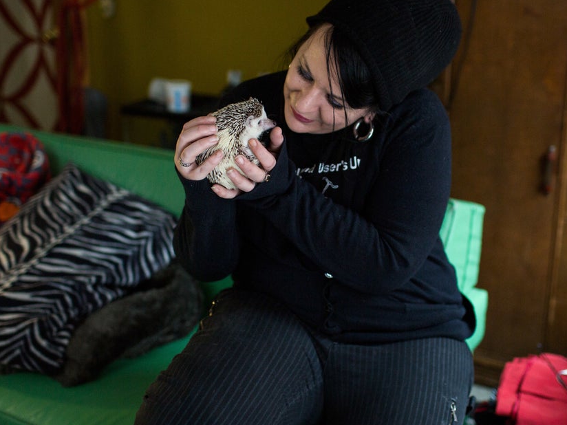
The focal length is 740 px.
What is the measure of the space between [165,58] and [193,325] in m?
1.94

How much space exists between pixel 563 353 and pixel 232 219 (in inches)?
55.4

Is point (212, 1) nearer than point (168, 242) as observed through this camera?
No

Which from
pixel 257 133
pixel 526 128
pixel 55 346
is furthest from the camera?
pixel 526 128

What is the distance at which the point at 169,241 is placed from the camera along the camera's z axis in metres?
1.91

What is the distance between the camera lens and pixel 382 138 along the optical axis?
4.24ft

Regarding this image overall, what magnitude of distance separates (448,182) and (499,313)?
3.73ft

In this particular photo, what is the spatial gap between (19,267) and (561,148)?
4.85ft

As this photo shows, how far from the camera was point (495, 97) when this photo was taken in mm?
2115

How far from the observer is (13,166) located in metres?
2.16

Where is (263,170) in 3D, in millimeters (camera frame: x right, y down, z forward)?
(-32, -66, 1182)

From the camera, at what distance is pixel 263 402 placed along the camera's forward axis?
1243 millimetres

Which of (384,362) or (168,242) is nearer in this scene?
(384,362)

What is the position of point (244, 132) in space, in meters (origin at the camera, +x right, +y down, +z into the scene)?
(-0.06, -0.13, 1.20)

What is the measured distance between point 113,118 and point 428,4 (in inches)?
108

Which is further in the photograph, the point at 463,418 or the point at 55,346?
the point at 55,346

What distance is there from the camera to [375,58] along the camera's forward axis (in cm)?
117

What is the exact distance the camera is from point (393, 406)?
3.97ft

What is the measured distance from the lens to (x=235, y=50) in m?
3.23

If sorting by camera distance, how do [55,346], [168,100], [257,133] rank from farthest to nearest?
[168,100] → [55,346] → [257,133]

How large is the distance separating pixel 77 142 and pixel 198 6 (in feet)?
4.29

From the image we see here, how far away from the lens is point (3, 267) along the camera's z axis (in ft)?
6.03

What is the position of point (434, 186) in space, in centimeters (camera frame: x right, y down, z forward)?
(26, -5, 127)
